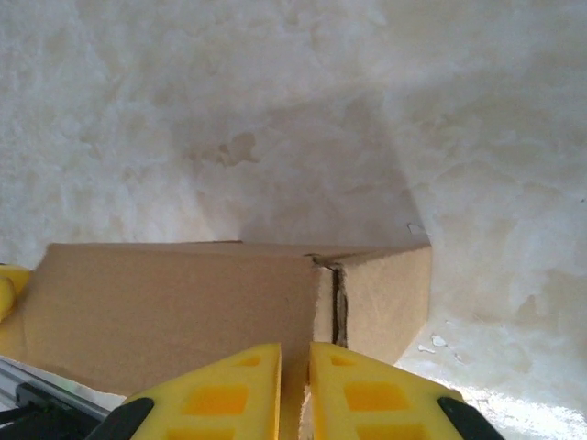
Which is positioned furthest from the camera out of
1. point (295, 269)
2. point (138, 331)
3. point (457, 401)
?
point (138, 331)

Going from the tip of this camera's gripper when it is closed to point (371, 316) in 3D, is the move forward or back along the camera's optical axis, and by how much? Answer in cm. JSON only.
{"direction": "forward", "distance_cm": 3.6}

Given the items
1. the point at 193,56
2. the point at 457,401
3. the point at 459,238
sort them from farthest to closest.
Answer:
the point at 193,56 → the point at 459,238 → the point at 457,401

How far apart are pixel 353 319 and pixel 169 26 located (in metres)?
0.352

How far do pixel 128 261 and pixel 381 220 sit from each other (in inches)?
6.49

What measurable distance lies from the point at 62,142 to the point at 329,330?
0.469 metres

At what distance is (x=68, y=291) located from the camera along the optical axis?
0.154 meters

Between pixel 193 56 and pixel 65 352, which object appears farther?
pixel 193 56

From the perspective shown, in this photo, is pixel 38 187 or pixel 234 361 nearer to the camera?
pixel 234 361

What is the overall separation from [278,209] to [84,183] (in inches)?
10.59

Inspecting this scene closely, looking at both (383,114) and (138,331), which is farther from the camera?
(383,114)

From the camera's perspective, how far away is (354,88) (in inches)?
10.06

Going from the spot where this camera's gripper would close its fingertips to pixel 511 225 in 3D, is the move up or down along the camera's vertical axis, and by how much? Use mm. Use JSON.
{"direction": "up", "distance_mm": 34}

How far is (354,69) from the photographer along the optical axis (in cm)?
25.6

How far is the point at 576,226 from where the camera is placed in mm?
194

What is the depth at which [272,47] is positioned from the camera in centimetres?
28.9

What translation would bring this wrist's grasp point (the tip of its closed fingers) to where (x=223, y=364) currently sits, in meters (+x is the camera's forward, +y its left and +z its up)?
(-0.016, 0.016, 0.005)

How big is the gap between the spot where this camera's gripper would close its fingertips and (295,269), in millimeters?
24

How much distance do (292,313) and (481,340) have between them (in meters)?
0.170

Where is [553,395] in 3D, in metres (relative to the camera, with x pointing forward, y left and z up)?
(0.199, -0.145, -0.096)

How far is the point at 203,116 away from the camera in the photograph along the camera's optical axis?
1.071ft

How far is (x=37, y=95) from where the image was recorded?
0.473 metres

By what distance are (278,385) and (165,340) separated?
59 millimetres

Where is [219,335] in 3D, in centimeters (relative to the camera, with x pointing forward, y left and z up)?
(11.0, 2.3, -3.4)

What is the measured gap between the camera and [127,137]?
1.248 feet

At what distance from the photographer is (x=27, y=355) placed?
0.158 m

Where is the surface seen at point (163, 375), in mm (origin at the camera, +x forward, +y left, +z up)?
(118, 43, -50)
